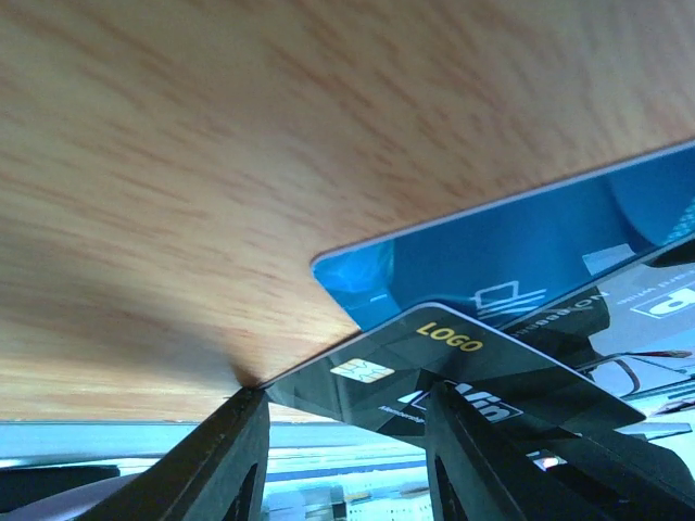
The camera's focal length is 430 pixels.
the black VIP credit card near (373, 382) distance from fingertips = 1.0 cm
